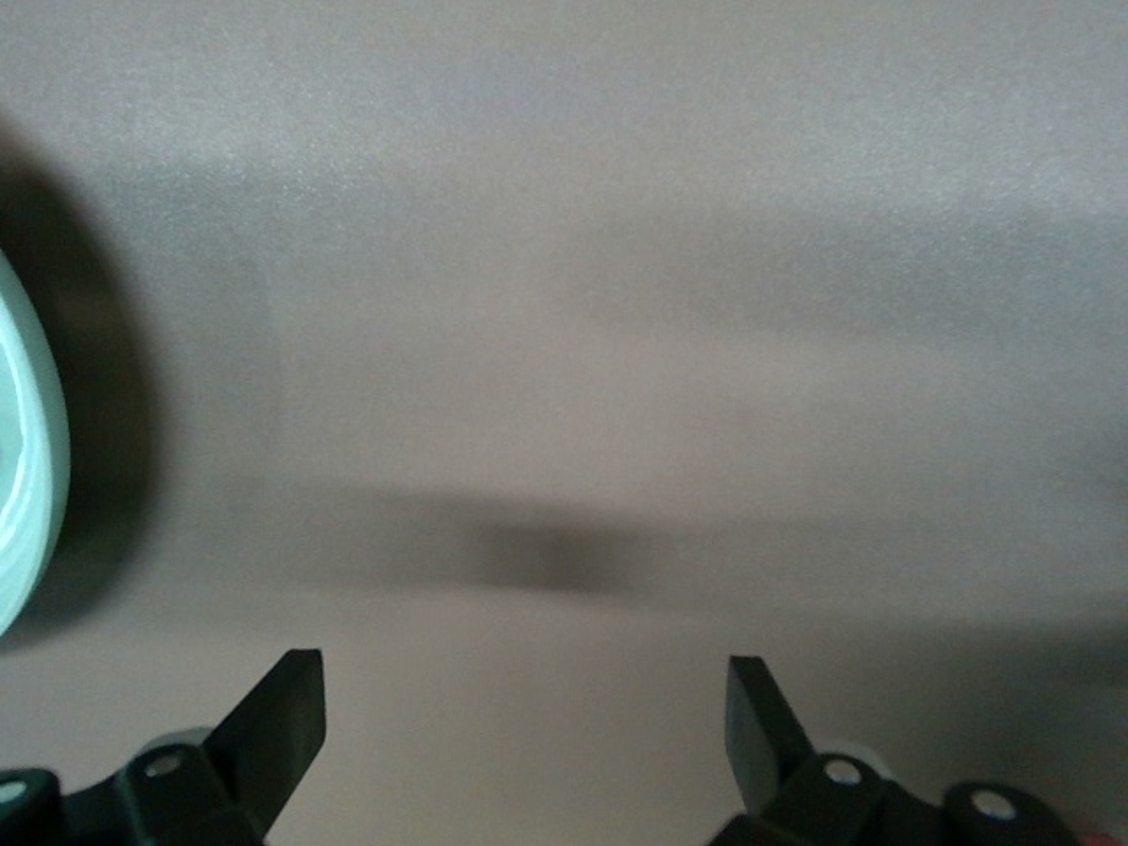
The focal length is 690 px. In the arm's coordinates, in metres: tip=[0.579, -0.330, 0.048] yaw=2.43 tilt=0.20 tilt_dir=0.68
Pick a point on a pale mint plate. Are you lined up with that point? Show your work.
Pale mint plate: pixel (32, 413)
Where the gripper would land: (542, 579)
Offset right in the image: about -0.126 m
Offset up in the image: about 0.065 m
Image right, in the arm's axes = (cos(yaw), sin(yaw)) = (cos(2.43), sin(2.43)) = (-0.757, 0.653)
Image up, in the arm's axes = (-sin(yaw), cos(yaw)) = (-0.653, -0.757)
Move = offset right * image right + offset up * image up = -0.126 * (-0.757, 0.653) + 0.065 * (-0.653, -0.757) = (0.053, -0.131) m
Target = tip + move = (0.579, -0.330) + (0.053, -0.131) = (0.632, -0.461) m
Distance to move = sqrt(0.053^2 + (-0.131)^2) = 0.141 m
Lined up (within 0.02 m)? 0.141 >= 0.02, so no
